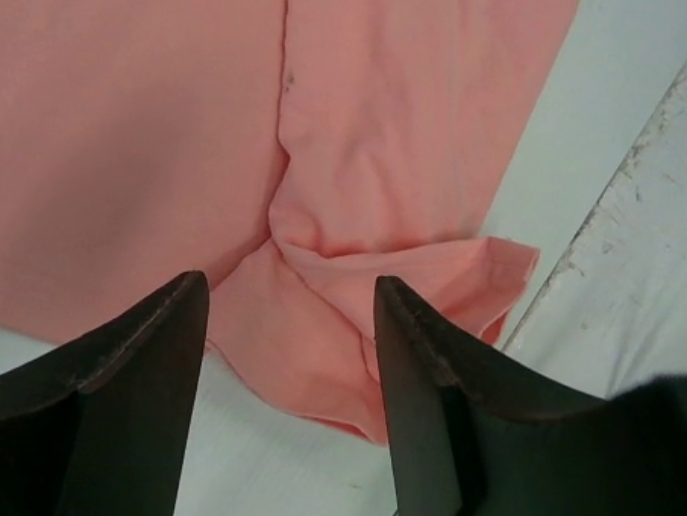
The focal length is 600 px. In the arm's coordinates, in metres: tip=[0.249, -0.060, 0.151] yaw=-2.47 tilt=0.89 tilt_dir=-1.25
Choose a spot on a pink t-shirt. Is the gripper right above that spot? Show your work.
Pink t-shirt: pixel (349, 301)
Going straight down, the gripper lands at: (186, 238)
Gap right in the image ≈ 0.082 m
Gap up in the image ≈ -0.035 m
Image right, in the arm's axes = (cos(yaw), sin(yaw)) = (cos(-2.47), sin(-2.47)) = (-0.783, -0.622)
Image up, in the arm's axes = (-sin(yaw), cos(yaw)) = (0.622, -0.783)
Move = gap right · image right + gap up · image up = 0.082 · (-0.783, -0.622) + (-0.035) · (0.622, -0.783) = (-0.086, -0.024) m
Target = tip + move = (0.249, -0.060) + (-0.086, -0.024) = (0.163, -0.084) m
Length of the move = √((-0.086)² + (-0.024)²) = 0.089 m
Lined up (within 0.02 m)? 0.089 ≥ 0.02, so no
